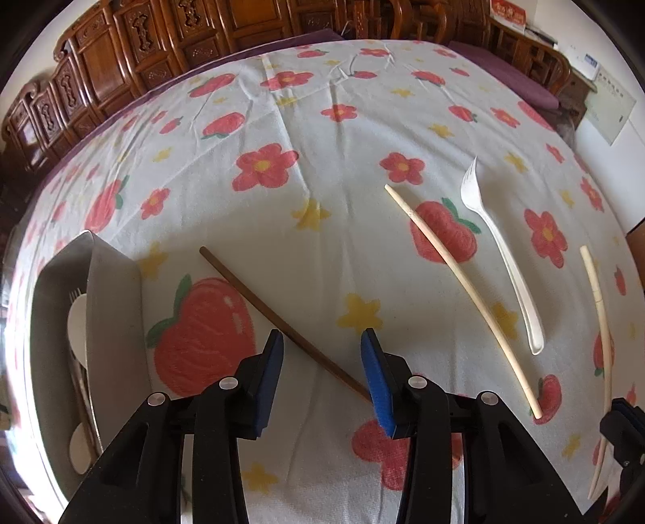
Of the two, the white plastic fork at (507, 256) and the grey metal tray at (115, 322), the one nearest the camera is the grey metal tray.
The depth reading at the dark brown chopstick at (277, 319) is 13.6cm.
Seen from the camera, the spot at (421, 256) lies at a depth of 14.2cm.
